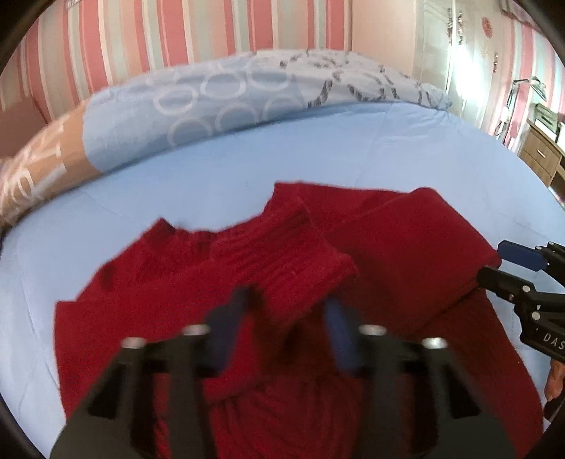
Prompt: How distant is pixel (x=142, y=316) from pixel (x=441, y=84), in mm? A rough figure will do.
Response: 1637

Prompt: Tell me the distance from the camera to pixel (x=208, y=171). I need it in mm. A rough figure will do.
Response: 312

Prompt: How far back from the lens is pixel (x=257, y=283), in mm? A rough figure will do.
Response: 121

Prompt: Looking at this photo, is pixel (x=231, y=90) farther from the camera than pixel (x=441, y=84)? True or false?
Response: False

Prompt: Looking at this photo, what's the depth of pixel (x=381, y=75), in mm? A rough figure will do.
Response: 494

